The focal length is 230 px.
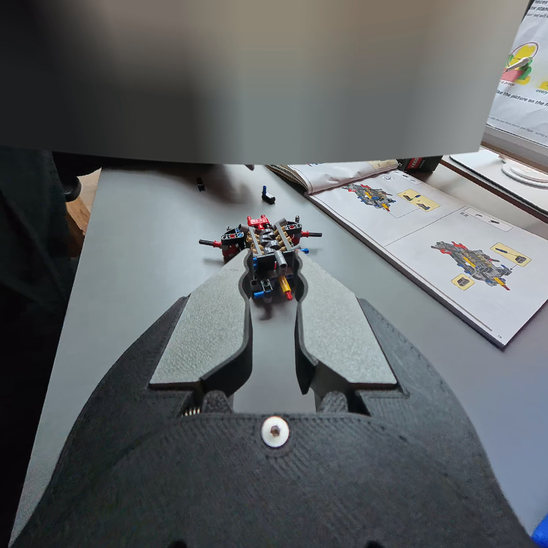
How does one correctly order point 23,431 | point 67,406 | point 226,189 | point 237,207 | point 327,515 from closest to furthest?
point 327,515 < point 67,406 < point 23,431 < point 237,207 < point 226,189

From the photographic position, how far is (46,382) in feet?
0.670

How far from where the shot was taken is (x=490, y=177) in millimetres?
399

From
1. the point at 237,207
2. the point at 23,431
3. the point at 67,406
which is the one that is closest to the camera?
the point at 67,406

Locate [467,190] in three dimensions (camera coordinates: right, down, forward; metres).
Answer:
(0.311, -0.134, 0.369)

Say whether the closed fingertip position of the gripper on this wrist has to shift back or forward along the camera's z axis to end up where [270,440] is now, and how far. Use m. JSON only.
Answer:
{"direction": "back", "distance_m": 0.101}

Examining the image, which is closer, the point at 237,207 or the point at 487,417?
the point at 487,417

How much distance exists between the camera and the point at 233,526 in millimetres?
38

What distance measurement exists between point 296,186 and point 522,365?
1.021ft

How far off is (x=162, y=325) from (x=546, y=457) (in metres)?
0.240

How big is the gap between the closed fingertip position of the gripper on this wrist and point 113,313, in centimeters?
15.1

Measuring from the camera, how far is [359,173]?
360 millimetres

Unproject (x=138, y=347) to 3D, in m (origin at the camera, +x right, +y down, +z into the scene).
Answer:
(-0.043, 0.023, 0.073)

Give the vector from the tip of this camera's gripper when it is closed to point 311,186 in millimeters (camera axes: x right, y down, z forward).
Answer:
(54, -109, 172)

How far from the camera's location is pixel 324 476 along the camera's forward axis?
0.143 ft

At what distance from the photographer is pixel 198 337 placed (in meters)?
0.077

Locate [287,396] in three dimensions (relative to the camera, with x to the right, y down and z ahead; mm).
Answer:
(9, 86, 160)

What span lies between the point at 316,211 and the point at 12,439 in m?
0.372

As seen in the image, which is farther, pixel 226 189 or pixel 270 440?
pixel 226 189

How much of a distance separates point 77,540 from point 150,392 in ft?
0.088

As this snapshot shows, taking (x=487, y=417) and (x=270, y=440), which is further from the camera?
(x=487, y=417)

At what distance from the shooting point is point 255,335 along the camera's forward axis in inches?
7.45

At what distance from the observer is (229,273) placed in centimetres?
11.0

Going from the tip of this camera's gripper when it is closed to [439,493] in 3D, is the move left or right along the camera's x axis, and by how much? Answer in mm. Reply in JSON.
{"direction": "right", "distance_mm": 31}

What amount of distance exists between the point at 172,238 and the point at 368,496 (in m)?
0.269

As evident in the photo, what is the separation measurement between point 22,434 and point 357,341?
0.288m

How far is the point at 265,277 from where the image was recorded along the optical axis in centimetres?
19.9
